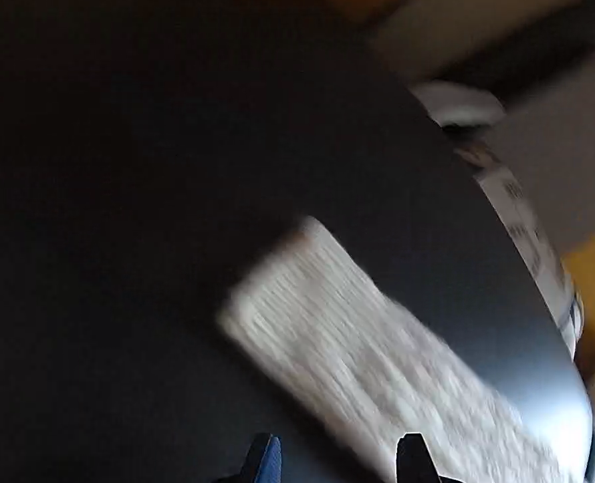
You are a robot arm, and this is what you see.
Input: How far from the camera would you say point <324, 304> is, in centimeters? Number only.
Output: 19
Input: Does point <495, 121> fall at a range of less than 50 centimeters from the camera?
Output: nope
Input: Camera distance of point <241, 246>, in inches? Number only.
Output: 7
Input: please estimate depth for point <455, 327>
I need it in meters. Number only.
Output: 0.25
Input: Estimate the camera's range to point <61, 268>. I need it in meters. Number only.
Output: 0.13
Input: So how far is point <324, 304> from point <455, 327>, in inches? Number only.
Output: 5
